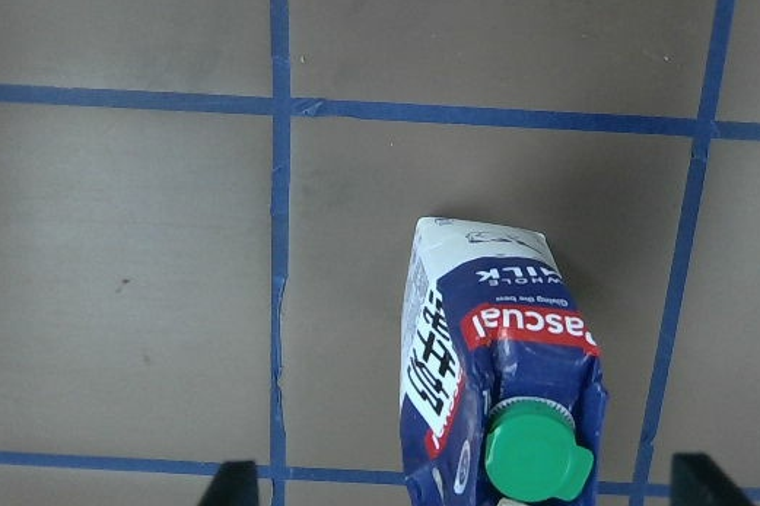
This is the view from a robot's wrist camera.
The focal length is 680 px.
The camera depth at the green cap is 22 cm.
The true width of the green cap is 3 cm.
